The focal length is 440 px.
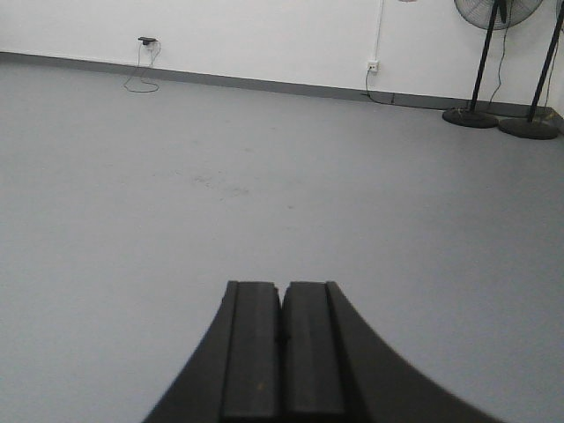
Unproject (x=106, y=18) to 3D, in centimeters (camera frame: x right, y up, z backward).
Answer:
(-160.7, 162.8, -400.5)

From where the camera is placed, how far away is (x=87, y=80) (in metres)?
3.956

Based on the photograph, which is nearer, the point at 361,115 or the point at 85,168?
the point at 85,168

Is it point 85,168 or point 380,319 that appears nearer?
point 380,319

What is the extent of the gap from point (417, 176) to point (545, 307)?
1.029 m

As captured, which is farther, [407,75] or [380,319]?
[407,75]

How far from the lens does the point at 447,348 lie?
1.286 meters

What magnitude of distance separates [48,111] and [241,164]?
1.652 metres

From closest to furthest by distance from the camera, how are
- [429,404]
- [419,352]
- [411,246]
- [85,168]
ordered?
[429,404], [419,352], [411,246], [85,168]

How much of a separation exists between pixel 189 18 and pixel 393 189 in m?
2.591

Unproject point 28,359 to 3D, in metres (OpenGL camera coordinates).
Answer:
(-0.686, -0.440, -1.187)

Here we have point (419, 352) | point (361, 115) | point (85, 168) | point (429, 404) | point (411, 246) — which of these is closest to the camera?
point (429, 404)

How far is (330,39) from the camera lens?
3.580 m

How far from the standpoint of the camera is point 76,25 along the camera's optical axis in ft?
13.498

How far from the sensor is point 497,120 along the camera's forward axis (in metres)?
3.282

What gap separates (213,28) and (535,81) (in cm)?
260.8

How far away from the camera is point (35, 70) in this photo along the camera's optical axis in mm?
4191

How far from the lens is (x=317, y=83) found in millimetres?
3763

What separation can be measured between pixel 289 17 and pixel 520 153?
2046 mm

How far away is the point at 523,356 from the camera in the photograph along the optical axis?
4.184ft

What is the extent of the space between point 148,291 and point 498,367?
1083mm

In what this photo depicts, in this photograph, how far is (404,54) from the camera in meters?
3.486

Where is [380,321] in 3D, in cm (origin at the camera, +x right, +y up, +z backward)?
(30.6, -38.9, -137.2)
